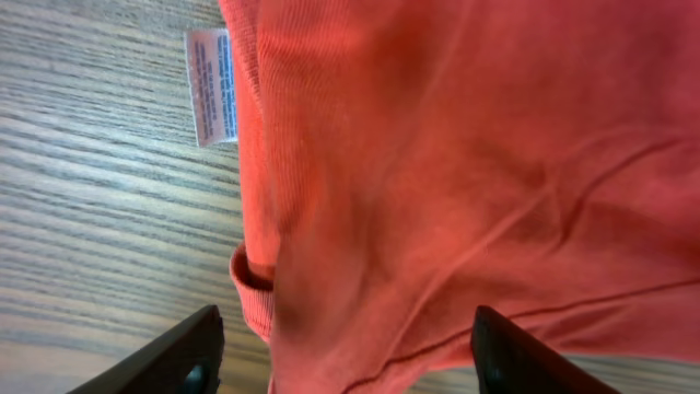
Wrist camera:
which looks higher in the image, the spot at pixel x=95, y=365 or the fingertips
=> the fingertips
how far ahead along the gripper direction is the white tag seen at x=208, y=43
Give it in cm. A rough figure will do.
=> 4
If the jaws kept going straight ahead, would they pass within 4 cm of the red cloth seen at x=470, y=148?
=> nope
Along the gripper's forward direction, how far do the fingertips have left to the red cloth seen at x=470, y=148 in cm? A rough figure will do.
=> 4
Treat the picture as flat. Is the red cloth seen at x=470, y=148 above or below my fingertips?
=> above
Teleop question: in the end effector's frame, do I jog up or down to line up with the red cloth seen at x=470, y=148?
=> up
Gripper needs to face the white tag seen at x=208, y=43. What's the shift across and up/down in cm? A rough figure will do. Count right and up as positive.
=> -4, +7
